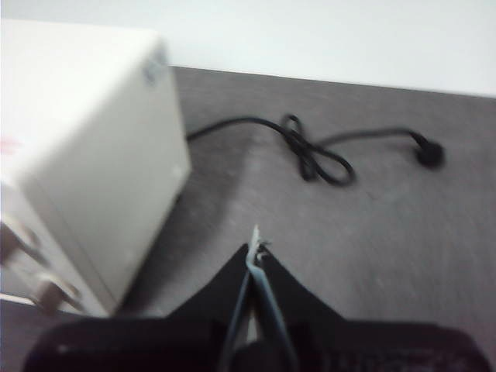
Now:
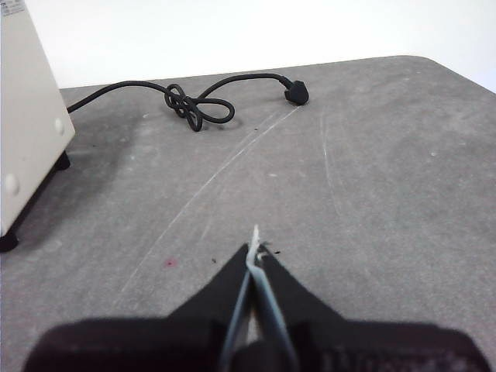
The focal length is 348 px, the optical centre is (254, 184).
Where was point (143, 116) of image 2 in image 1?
[256, 139]
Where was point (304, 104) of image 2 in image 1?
[435, 168]
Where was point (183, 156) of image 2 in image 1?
[287, 219]
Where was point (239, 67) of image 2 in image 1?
[367, 79]
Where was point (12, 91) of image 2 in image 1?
[142, 165]
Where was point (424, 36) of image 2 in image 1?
out of view
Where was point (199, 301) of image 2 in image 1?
on the gripper
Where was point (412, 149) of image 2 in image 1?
out of view
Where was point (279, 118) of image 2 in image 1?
[401, 186]
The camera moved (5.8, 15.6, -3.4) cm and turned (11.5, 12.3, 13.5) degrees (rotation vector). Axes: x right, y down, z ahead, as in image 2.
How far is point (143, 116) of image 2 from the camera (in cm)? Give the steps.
Match in image 1: (256, 139)
Lens distortion: small
Corrected for the turn = (256, 139) rotated by (-11.5, -12.3, -13.5) degrees = (178, 218)
Parallax in y = 218 - 116 = 102 px
Pixels from centre = 218 - 184 = 34 px
Depth = (focal length × move down - pixels from centre × move ahead) / parallax = (348 × 15.6 - 34 × (-3.4)) / 102 = (5428.8 - (-115.6)) / 102 = 5544.4 / 102 = 54.4 cm
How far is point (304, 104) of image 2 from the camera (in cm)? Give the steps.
Match in image 1: (435, 168)
Lens distortion: small
Corrected for the turn = (435, 168) rotated by (-11.5, -12.3, -13.5) degrees = (349, 206)
Parallax in y = 206 - 104 = 102 px
Pixels from centre = 206 - 184 = 22 px
Depth = (focal length × move down - pixels from centre × move ahead) / parallax = (348 × 15.6 - 22 × (-3.4)) / 102 = (5428.8 - (-74.8)) / 102 = 5503.6 / 102 = 54.0 cm
